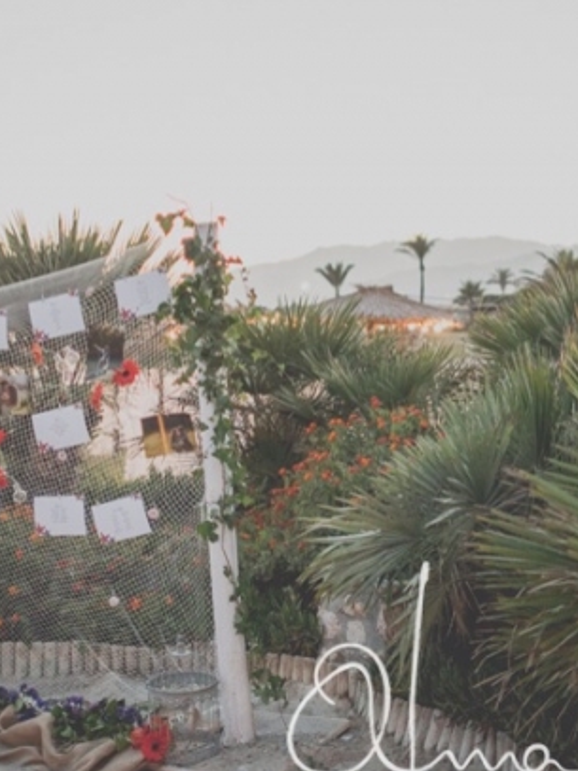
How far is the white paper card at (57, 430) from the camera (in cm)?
547.7
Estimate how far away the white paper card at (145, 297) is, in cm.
518.0
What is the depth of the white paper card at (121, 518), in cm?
520.3
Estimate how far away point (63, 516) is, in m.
5.473
